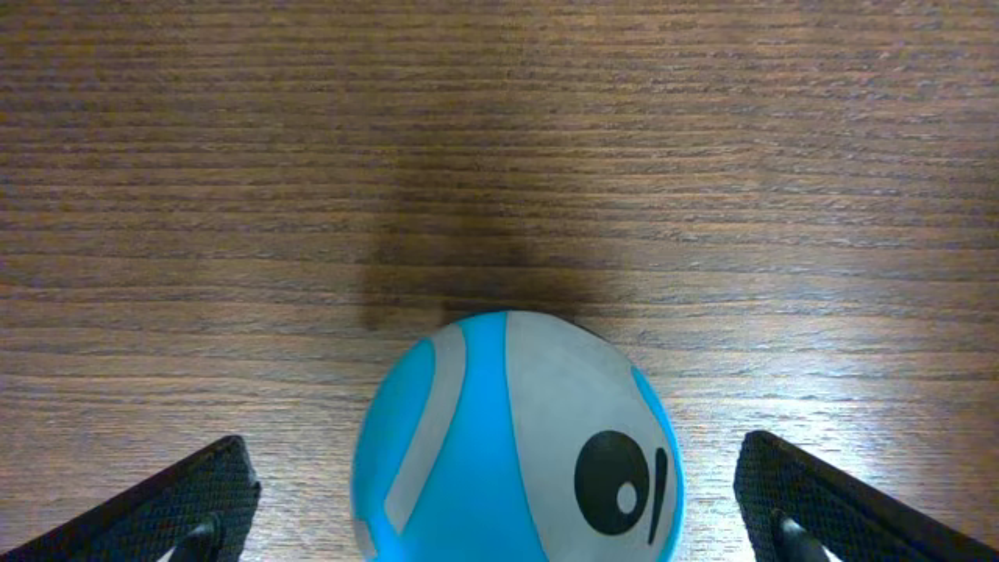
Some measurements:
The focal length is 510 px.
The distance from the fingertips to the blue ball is 0.9 inches.
